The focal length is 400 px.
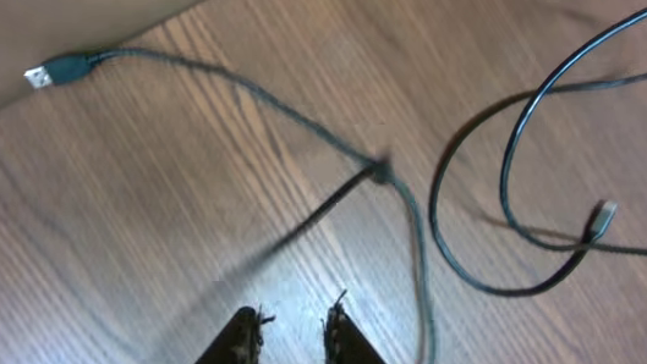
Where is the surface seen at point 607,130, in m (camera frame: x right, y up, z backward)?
(0.240, 0.044, -0.350)

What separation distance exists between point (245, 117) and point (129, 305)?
156 millimetres

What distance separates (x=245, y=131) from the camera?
288 millimetres

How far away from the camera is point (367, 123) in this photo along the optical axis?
308 millimetres

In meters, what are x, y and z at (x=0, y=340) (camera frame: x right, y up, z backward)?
(-0.216, -0.106, -0.248)

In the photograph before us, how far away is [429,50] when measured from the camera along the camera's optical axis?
0.322 m

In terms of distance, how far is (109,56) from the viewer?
0.271 metres

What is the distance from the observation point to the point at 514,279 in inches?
12.80

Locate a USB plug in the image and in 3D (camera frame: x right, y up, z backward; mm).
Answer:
[45, 75], at (-188, 73, -257)

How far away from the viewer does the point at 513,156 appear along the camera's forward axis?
0.331 m

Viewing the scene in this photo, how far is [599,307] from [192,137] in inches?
13.97

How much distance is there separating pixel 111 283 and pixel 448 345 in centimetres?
25.4

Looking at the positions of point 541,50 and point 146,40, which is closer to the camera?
point 146,40

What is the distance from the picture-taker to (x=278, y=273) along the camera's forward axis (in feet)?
0.943

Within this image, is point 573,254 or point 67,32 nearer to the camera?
point 67,32

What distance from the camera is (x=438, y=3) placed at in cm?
32.5

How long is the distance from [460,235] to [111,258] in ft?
0.852

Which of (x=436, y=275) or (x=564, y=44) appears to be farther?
(x=564, y=44)
